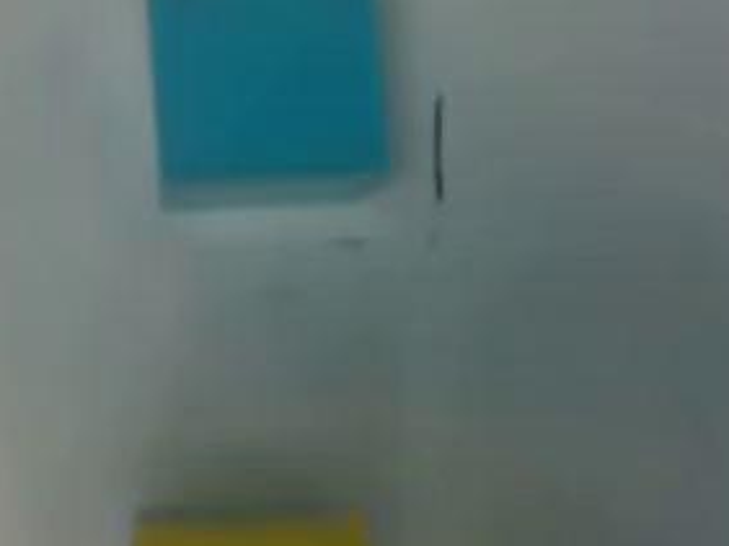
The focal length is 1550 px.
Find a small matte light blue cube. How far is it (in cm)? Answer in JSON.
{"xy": [272, 107], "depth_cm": 26.6}
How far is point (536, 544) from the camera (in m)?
0.30
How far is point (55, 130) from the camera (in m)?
0.30
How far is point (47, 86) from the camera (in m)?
0.30
